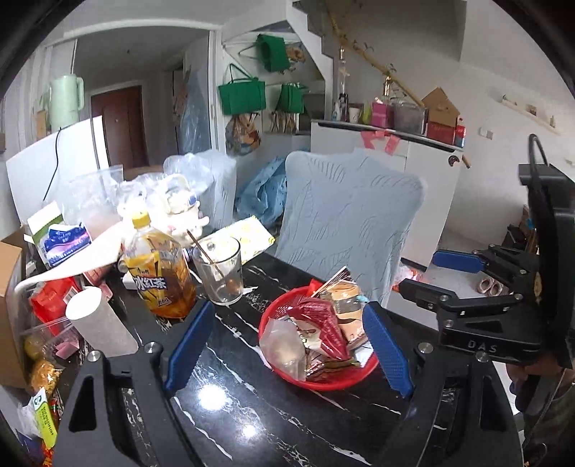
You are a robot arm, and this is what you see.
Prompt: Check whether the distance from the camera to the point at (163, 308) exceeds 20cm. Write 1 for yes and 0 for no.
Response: 1

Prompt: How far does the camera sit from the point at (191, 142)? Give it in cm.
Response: 183.1

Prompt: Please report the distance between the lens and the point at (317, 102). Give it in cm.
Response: 237.0

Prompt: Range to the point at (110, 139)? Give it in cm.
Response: 233.5

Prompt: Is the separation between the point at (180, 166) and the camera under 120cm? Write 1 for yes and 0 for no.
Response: 1

